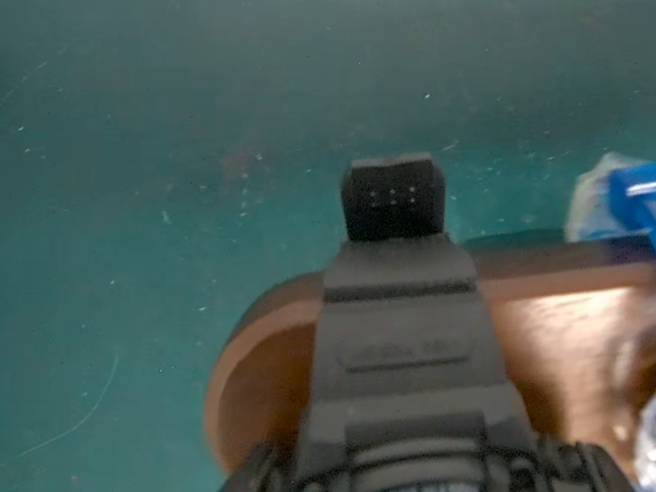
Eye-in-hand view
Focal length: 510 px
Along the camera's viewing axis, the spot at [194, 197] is 264 millimeters out.
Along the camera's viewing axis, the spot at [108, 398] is 265 millimeters out.
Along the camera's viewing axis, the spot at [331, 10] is 258 millimeters out.
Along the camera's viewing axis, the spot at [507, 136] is 242 millimeters out.
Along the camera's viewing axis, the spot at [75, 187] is 272 millimeters out.
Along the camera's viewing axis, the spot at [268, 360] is 103 millimeters out.
